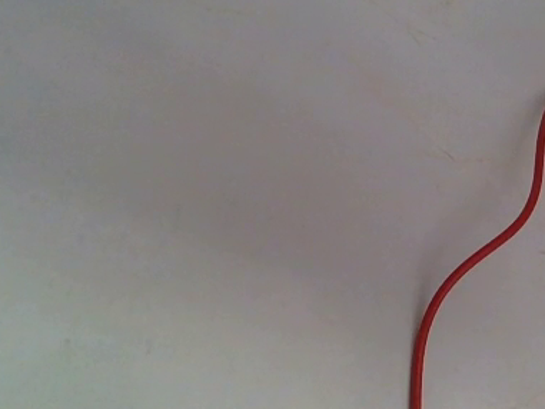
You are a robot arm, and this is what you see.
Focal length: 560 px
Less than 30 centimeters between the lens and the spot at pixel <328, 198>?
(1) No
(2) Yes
2
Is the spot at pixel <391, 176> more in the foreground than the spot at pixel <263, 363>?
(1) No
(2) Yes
1
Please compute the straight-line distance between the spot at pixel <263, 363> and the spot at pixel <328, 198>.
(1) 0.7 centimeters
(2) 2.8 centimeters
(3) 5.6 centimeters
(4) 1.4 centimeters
3
